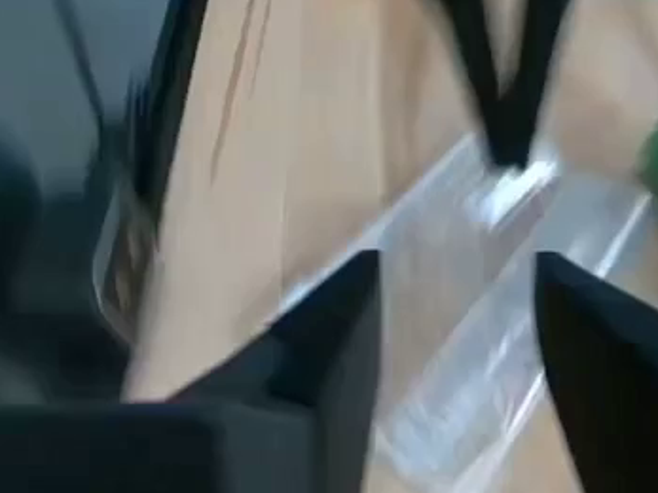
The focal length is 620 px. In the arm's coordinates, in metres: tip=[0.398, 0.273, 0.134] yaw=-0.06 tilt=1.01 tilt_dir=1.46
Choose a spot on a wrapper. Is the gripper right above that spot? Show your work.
Wrapper: at (492, 237)
Going straight down, the gripper lands at: (400, 459)
Error right in the picture ~ 0.041 m
Error up in the picture ~ 0.096 m
Picture right, in the arm's axes = (cos(yaw), sin(yaw)) = (cos(-0.06), sin(-0.06)) = (0.998, -0.060)
Picture up, in the arm's axes = (-sin(yaw), cos(yaw)) = (0.060, 0.998)
Move = error right * picture right + error up * picture up = 0.041 * (0.998, -0.060) + 0.096 * (0.060, 0.998) = (0.047, 0.093) m
Target = tip + move = (0.398, 0.273) + (0.047, 0.093) = (0.445, 0.366) m
Distance to move = sqrt(0.047**2 + 0.093**2) = 0.104 m
Lined up (within 0.02 m)? 0.104 >= 0.02, so no
